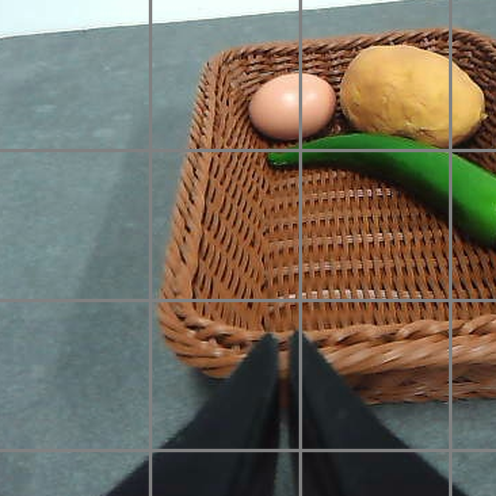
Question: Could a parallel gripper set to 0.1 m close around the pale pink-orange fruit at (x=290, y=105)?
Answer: yes

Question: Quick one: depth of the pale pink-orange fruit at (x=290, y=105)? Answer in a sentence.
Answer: The scene depth at the pale pink-orange fruit at (x=290, y=105) is 0.395 m.

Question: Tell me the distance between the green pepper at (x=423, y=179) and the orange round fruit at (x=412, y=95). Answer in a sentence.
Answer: Taking depth into account, the green pepper at (x=423, y=179) and the orange round fruit at (x=412, y=95) are 0.062 m apart.

